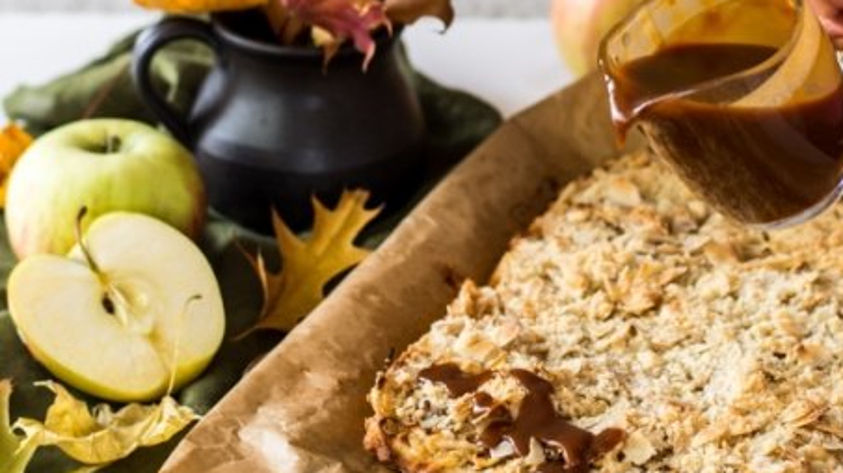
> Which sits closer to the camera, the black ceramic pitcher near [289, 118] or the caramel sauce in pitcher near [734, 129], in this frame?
The caramel sauce in pitcher
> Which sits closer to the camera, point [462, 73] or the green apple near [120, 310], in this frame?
The green apple near [120, 310]
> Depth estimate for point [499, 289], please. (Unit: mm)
965 millimetres
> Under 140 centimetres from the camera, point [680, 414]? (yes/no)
Yes
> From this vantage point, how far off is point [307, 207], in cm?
104.9 centimetres
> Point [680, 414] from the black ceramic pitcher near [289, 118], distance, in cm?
22.8 centimetres
